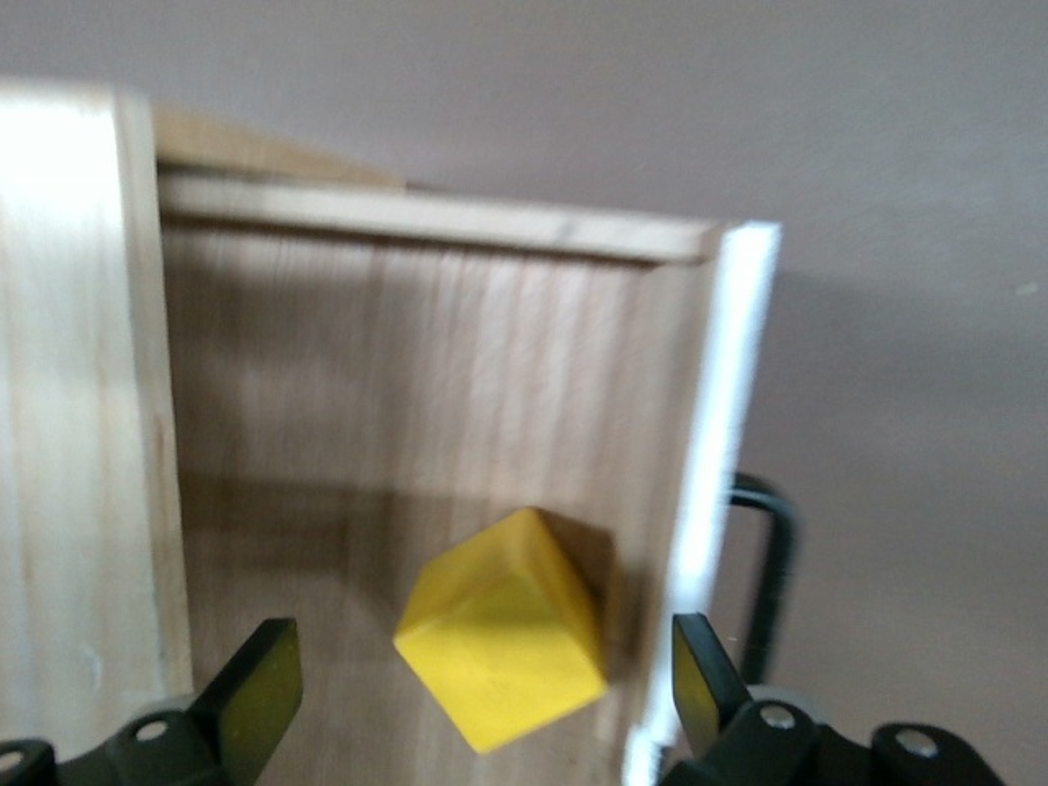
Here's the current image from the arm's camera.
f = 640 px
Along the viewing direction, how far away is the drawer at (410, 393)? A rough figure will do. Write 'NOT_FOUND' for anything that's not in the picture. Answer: 20 cm
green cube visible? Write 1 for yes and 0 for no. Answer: 0
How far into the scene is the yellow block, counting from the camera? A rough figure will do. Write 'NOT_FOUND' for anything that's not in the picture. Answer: 17 cm
